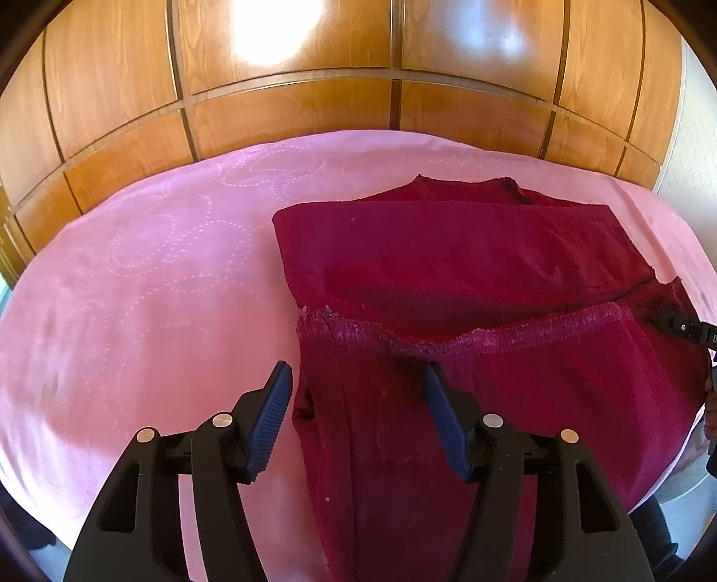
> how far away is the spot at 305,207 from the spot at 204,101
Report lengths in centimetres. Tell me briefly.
38.9 centimetres or so.
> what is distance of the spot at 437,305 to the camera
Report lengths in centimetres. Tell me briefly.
The spot at 437,305 sits about 16.8 centimetres away.
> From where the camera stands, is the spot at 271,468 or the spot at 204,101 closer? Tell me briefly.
The spot at 271,468, by the look of it.
